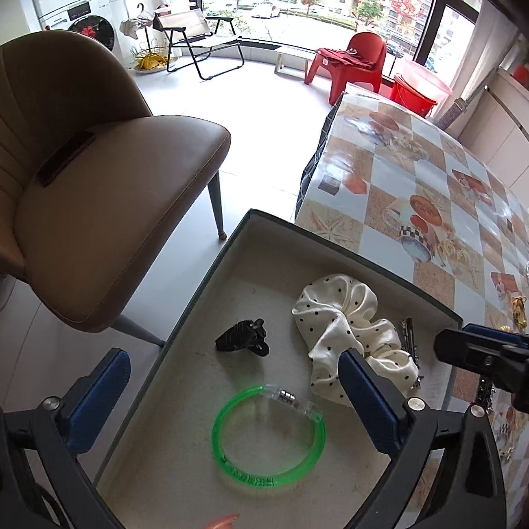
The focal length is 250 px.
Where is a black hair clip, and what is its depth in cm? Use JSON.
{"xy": [248, 333], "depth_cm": 15.1}
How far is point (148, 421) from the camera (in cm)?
15.0
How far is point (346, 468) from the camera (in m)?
0.13
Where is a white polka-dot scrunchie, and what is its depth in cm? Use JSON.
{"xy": [333, 311], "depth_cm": 15.1}
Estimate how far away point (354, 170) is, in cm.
24.3
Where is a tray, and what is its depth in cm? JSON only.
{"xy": [162, 478], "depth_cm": 13.5}
